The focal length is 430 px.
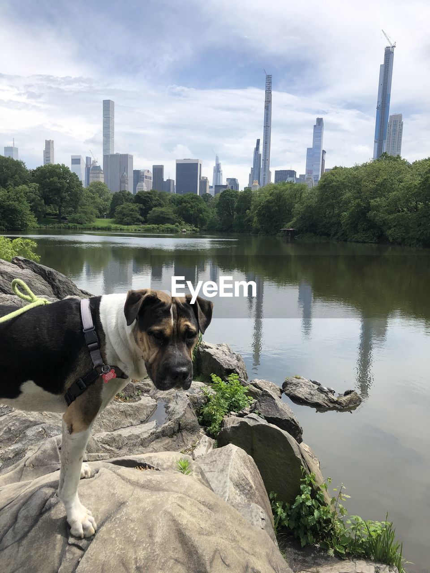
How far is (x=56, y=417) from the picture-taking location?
5867 millimetres

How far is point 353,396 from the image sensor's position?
9.87 meters

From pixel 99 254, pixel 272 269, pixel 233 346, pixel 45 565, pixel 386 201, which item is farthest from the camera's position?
pixel 386 201

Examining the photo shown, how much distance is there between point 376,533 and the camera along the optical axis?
16.7 ft

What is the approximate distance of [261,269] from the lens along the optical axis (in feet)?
104

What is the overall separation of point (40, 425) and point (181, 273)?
72.2ft

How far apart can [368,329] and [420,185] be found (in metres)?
44.1

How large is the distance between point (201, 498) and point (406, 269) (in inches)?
1285

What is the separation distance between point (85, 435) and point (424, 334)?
47.5 feet

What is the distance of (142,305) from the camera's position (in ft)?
10.8

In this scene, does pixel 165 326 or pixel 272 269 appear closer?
pixel 165 326

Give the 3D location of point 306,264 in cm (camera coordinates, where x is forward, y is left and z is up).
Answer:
(3512, -745, 177)

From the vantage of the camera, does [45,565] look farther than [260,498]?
No

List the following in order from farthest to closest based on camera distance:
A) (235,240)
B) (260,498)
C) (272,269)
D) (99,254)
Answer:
1. (235,240)
2. (99,254)
3. (272,269)
4. (260,498)

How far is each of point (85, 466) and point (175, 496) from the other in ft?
3.01

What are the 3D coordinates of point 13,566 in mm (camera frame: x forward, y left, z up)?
(2994, 1396, -1939)

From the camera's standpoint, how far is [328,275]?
94.1 ft

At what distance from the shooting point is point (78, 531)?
3154 mm

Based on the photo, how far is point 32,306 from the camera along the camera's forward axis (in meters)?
3.47

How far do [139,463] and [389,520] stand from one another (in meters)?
3.93

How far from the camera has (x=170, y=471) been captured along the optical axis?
419 centimetres

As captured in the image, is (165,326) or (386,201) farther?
(386,201)

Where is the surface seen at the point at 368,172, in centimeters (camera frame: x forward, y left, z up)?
(6988, -2482, 1851)
